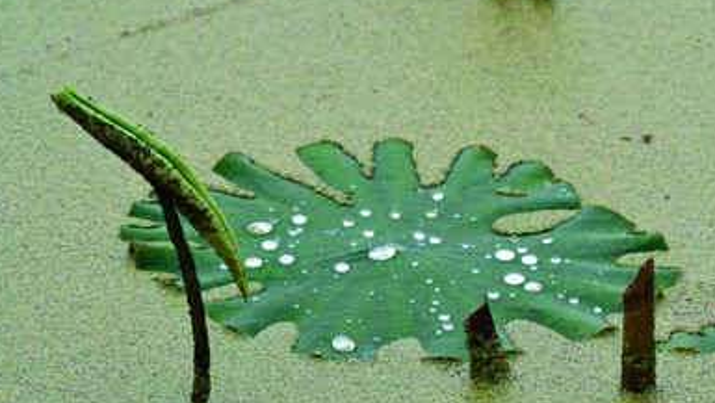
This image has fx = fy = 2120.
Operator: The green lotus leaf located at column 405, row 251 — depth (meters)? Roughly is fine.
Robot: 1.01 meters.
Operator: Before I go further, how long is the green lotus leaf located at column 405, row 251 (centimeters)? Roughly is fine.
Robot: 26 centimeters.
